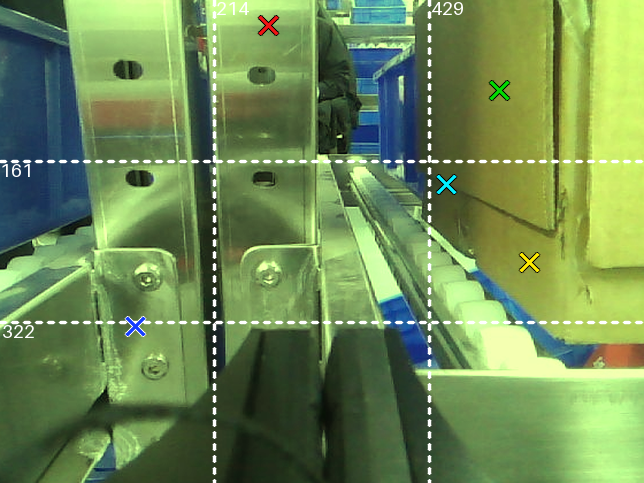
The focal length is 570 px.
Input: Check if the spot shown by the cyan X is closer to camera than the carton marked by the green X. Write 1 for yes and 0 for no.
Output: 0
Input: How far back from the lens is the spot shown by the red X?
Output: 240 millimetres
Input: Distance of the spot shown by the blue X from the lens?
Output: 291 millimetres
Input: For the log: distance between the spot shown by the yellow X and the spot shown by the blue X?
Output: 205 millimetres
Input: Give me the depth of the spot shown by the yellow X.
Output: 297 millimetres
